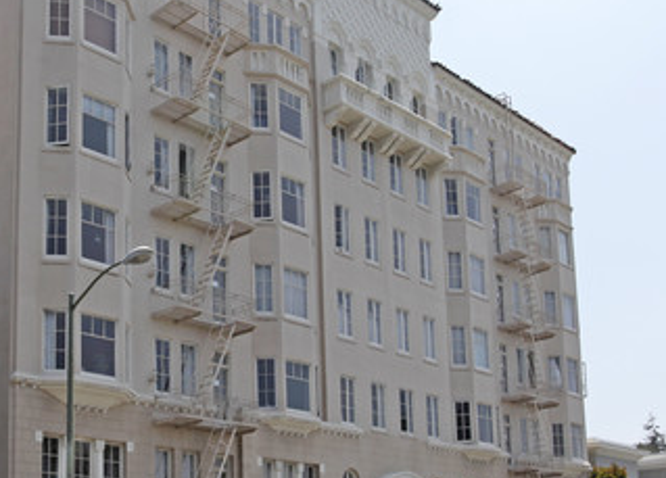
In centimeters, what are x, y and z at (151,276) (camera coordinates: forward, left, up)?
(3715, 549, -114)

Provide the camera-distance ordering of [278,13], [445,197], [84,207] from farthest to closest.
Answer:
[445,197] → [278,13] → [84,207]

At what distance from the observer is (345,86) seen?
151 ft

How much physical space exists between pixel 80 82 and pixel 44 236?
4.67 m

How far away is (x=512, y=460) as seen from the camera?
55.4 metres

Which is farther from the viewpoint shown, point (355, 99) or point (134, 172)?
point (355, 99)

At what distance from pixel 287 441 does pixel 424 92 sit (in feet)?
60.9

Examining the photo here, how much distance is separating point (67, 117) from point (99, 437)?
9053 mm

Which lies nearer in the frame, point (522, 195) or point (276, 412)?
point (276, 412)

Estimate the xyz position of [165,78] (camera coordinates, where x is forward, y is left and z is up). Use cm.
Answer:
(3928, 534, 516)

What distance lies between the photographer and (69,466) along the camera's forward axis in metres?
26.8

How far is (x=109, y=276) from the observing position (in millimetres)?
34546

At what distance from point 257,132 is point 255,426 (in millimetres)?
10396

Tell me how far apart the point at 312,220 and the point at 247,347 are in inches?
234

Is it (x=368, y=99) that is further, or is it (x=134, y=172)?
(x=368, y=99)

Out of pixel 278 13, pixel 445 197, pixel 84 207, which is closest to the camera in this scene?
pixel 84 207

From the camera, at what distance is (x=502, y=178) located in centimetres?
5967

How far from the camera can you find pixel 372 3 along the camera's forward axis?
2007 inches

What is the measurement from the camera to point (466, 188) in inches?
2173

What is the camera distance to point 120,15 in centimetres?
3698

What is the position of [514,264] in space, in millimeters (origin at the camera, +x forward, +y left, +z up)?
(59141, -8435, -1161)

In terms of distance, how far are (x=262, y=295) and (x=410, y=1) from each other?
17.6 metres

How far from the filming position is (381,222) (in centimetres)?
4824
